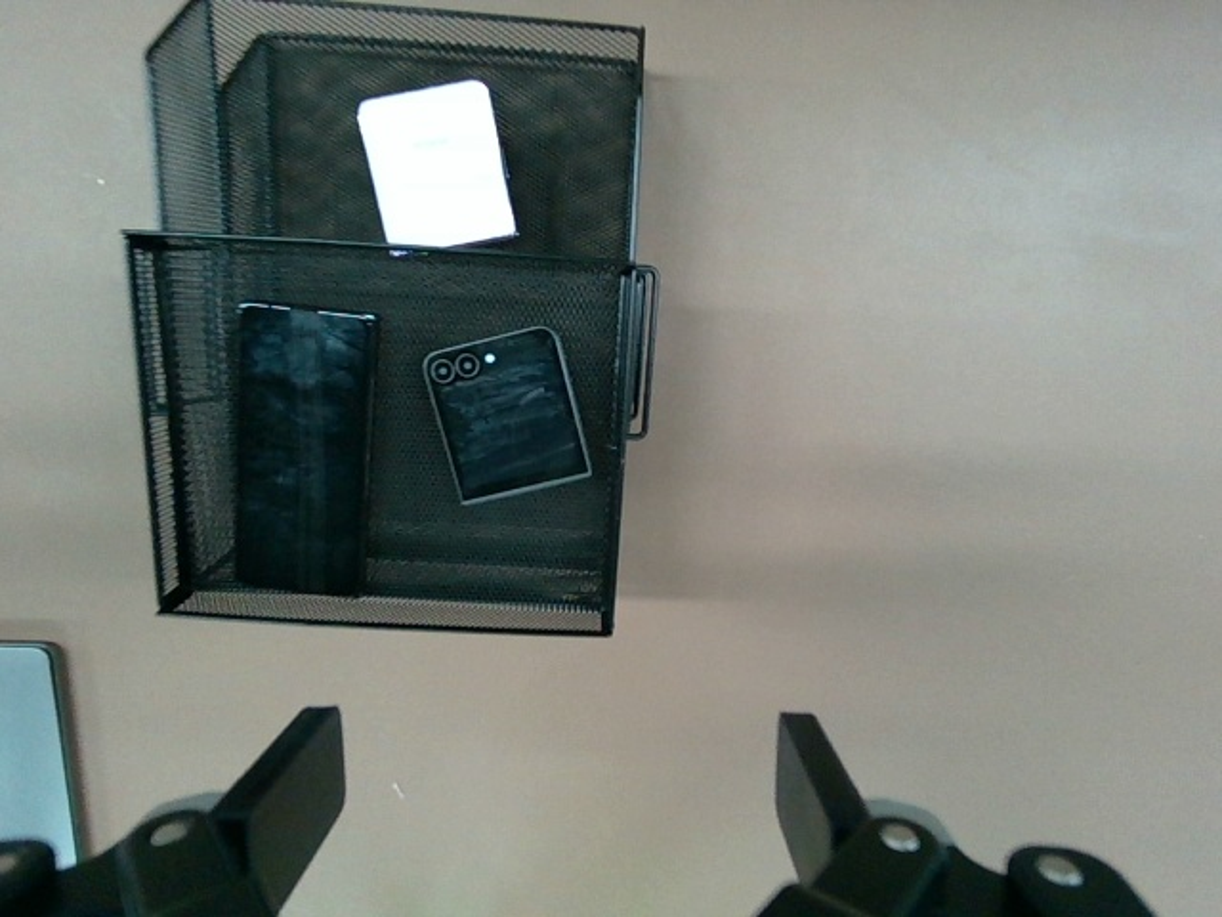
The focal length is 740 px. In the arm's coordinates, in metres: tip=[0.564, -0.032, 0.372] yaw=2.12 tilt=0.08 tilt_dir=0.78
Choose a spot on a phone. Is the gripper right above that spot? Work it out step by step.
Phone: pixel (308, 362)
Going straight down, the gripper lands at: (585, 444)
Error right in the picture ≈ -0.149 m
Error up in the picture ≈ 0.068 m
Picture right, in the arm's axes = (cos(yaw), sin(yaw)) = (cos(2.12), sin(2.12)) = (-0.522, 0.853)
Picture up, in the arm's axes = (-sin(yaw), cos(yaw)) = (-0.853, -0.522)
Move = error right × picture right + error up × picture up = -0.149 × (-0.522, 0.853) + 0.068 × (-0.853, -0.522) = (0.020, -0.163) m
Target = tip + move = (0.564, -0.032) + (0.020, -0.163) = (0.584, -0.195) m
Length of the move = √(0.020² + (-0.163)²) = 0.164 m
Lined up (within 0.02 m)? 0.164 ≥ 0.02, so no
